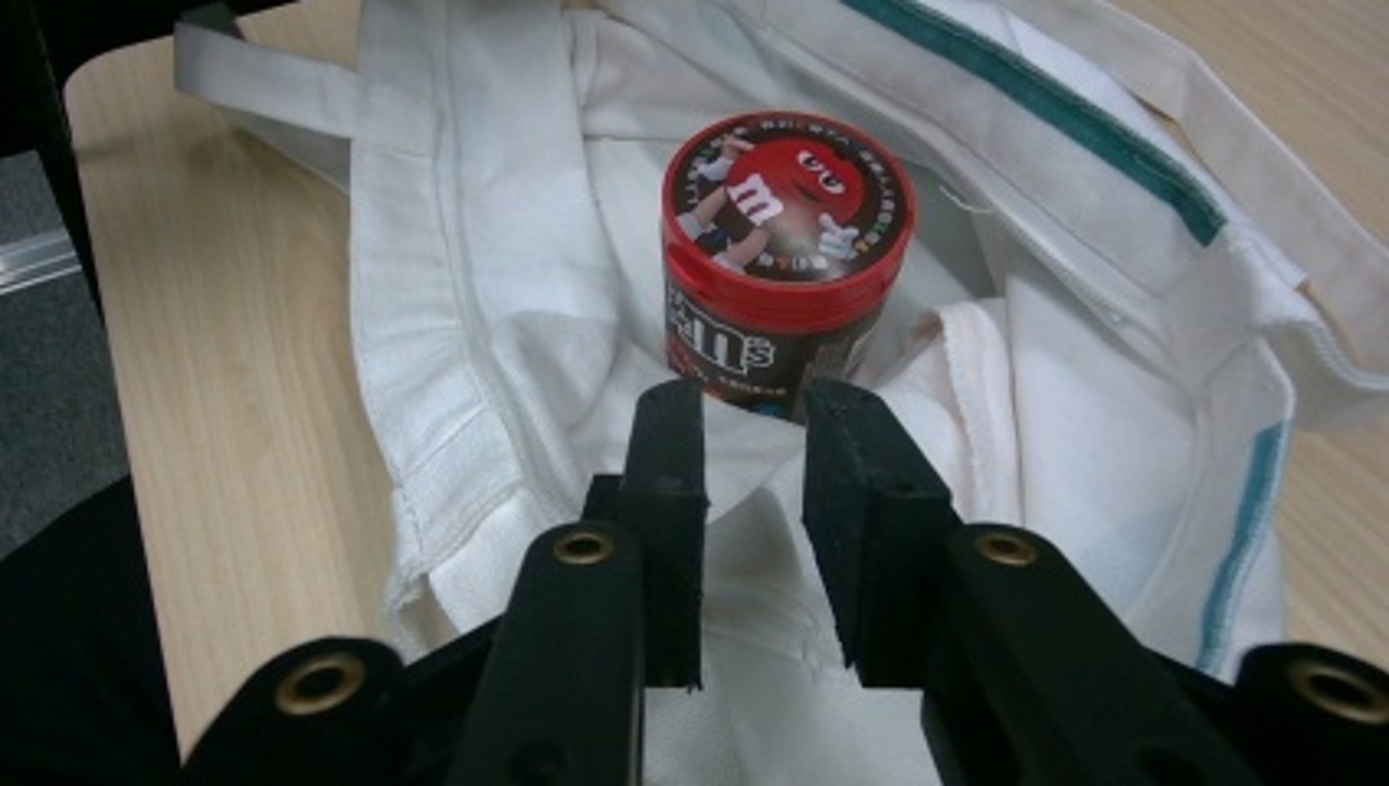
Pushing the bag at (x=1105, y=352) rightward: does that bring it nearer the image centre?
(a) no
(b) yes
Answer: (a) no
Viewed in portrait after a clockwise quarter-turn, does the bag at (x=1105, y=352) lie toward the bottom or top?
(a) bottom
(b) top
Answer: (a) bottom
